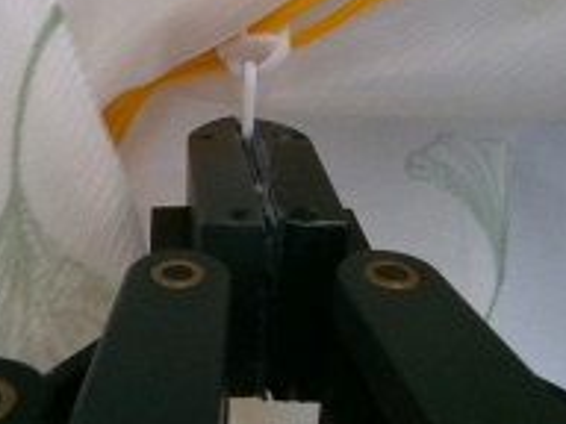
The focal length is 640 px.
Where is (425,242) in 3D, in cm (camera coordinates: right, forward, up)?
(3.2, 15.7, -0.7)

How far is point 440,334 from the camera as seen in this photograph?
0.07 m

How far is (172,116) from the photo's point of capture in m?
0.13

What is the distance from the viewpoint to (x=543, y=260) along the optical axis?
176 millimetres

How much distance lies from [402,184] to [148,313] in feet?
0.34

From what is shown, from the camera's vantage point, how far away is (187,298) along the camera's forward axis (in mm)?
69

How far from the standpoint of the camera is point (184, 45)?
0.368 feet

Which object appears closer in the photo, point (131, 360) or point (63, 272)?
point (131, 360)

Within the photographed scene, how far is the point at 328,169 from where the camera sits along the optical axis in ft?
0.48

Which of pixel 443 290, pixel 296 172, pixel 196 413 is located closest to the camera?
pixel 196 413

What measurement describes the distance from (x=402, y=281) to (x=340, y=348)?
0.036ft

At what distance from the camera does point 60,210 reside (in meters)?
0.10

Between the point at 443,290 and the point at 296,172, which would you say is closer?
the point at 443,290

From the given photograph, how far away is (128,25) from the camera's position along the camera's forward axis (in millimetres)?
110

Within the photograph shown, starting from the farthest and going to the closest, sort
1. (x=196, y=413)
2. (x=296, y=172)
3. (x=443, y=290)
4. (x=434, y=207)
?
(x=434, y=207) → (x=296, y=172) → (x=443, y=290) → (x=196, y=413)

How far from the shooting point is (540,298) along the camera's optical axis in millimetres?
171

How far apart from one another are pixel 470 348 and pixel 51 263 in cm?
6.3

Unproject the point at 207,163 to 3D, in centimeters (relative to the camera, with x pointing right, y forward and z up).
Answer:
(-1.2, 9.7, 0.7)

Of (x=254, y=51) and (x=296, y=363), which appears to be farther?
(x=254, y=51)

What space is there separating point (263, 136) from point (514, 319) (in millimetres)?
89

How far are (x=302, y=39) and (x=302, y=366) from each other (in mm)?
54

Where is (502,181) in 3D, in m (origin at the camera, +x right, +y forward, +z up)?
(0.056, 0.176, 0.008)
